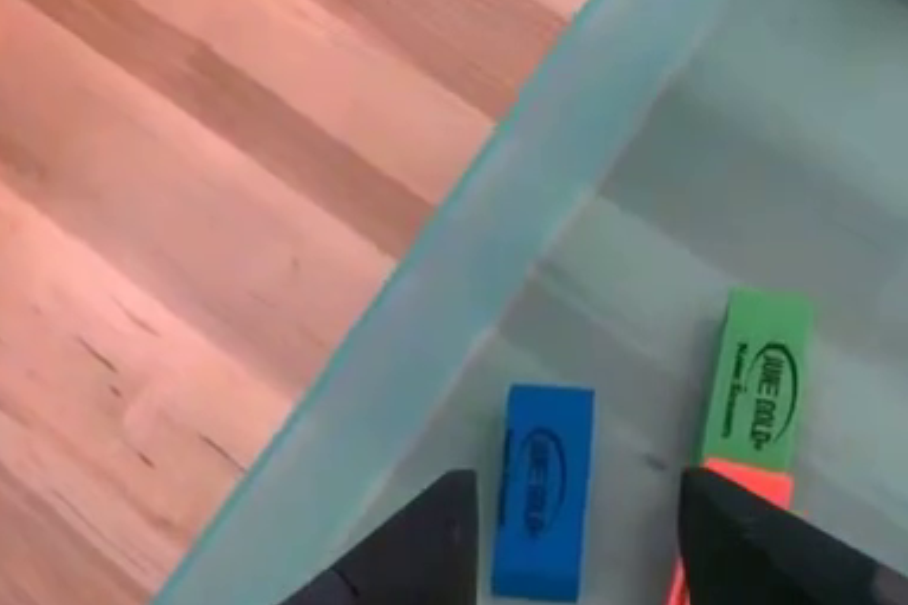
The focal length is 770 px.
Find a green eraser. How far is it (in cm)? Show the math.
Location: (766, 328)
Edges: (745, 464), (775, 293)
Span in the image = sqrt((775 - 745)**2 + (464 - 293)**2) = 174 px
Physical span ~ 4.0 cm
Depth = focal length * physical span / span in the image = 770 * 4.0 / 174 = 17.7 cm
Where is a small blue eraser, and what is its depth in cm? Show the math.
Location: (551, 414)
Edges: (534, 599), (552, 387)
Span in the image = sqrt((552 - 534)**2 + (599 - 387)**2) = 213 px
Physical span ~ 4.9 cm
Depth = focal length * physical span / span in the image = 770 * 4.9 / 213 = 17.7 cm
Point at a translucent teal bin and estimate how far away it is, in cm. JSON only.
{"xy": [771, 134], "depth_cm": 19.2}
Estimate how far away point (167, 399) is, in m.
0.194
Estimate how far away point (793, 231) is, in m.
0.189
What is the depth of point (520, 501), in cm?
17.7
